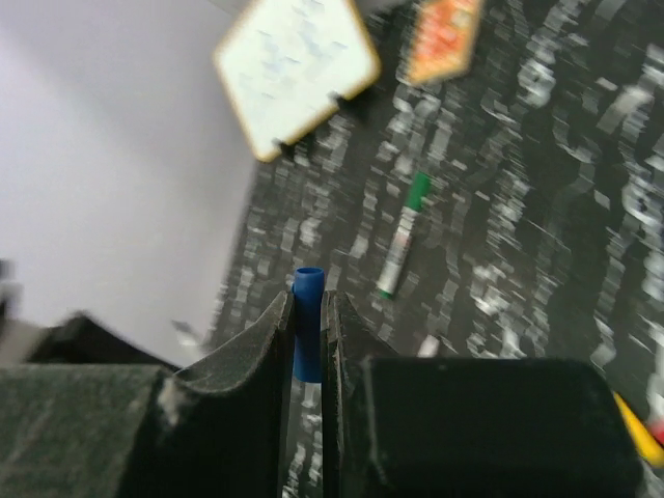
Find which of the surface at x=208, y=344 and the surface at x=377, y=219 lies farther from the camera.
The surface at x=208, y=344.
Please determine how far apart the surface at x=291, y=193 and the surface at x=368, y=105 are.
0.194 metres.
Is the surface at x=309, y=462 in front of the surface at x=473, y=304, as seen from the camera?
No.
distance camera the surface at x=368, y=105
0.554 metres.
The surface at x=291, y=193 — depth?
0.669 metres.
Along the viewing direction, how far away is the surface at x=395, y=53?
0.536 metres.
